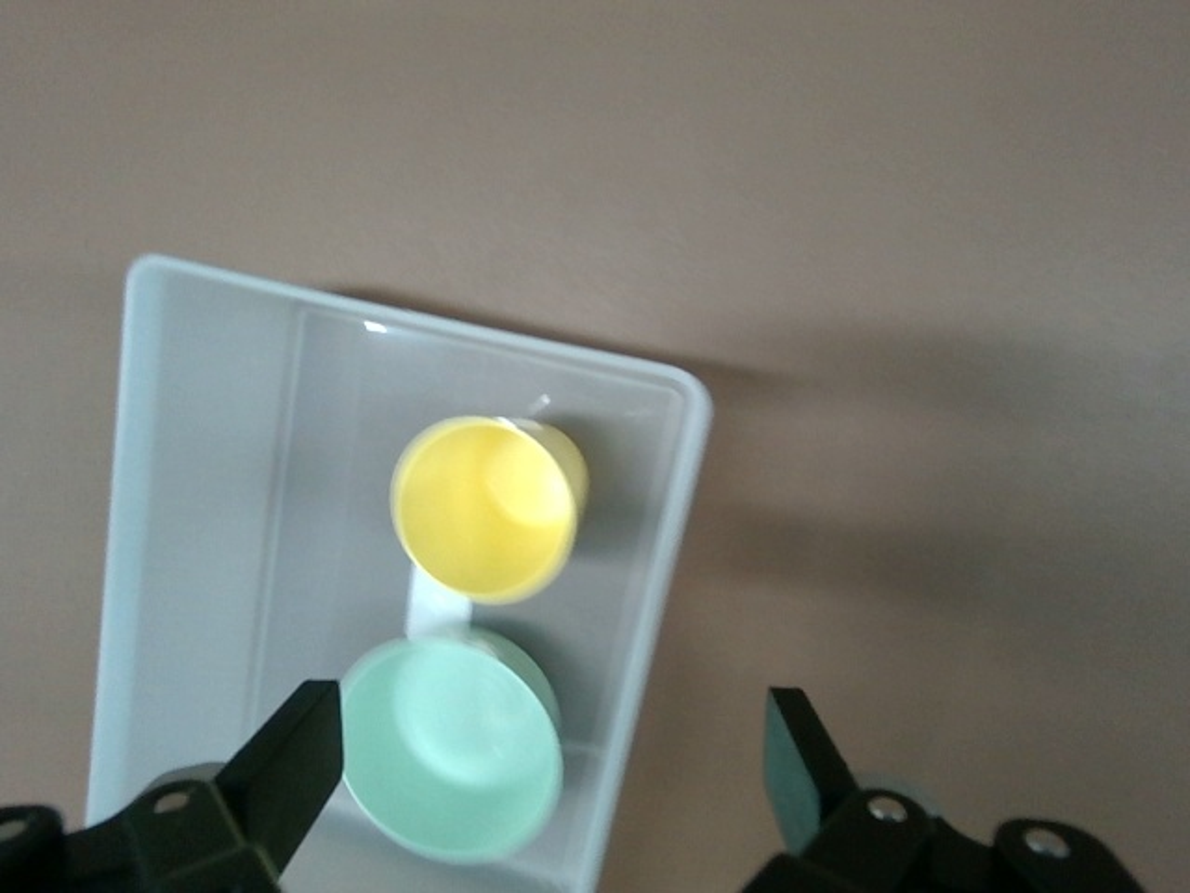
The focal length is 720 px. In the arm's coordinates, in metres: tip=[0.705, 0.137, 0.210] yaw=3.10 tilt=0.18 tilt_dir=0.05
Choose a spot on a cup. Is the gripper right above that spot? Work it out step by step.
Cup: pixel (486, 508)
Going straight down, the gripper lands at: (655, 531)
Error right in the picture ~ -0.085 m
Error up in the picture ~ 0.013 m
Picture right, in the arm's axes = (cos(yaw), sin(yaw)) = (cos(3.10), sin(3.10)) = (-0.999, 0.042)
Picture up, in the arm's axes = (-sin(yaw), cos(yaw)) = (-0.042, -0.999)
Move = error right * picture right + error up * picture up = -0.085 * (-0.999, 0.042) + 0.013 * (-0.042, -0.999) = (0.084, -0.017) m
Target = tip + move = (0.705, 0.137) + (0.084, -0.017) = (0.789, 0.120) m
Length of the move = sqrt(0.084**2 + (-0.017)**2) = 0.086 m
Lined up (within 0.02 m)? 0.086 >= 0.02, so no
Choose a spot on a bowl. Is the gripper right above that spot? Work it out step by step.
Bowl: pixel (450, 771)
Going straight down, the gripper lands at: (655, 531)
Error right in the picture ~ -0.118 m
Error up in the picture ~ -0.143 m
Picture right, in the arm's axes = (cos(yaw), sin(yaw)) = (cos(3.10), sin(3.10)) = (-0.999, 0.042)
Picture up, in the arm's axes = (-sin(yaw), cos(yaw)) = (-0.042, -0.999)
Move = error right * picture right + error up * picture up = -0.118 * (-0.999, 0.042) + (-0.143) * (-0.042, -0.999) = (0.124, 0.138) m
Target = tip + move = (0.705, 0.137) + (0.124, 0.138) = (0.829, 0.275) m
Length of the move = sqrt(0.124**2 + 0.138**2) = 0.186 m
Lined up (within 0.02 m)? 0.186 >= 0.02, so no
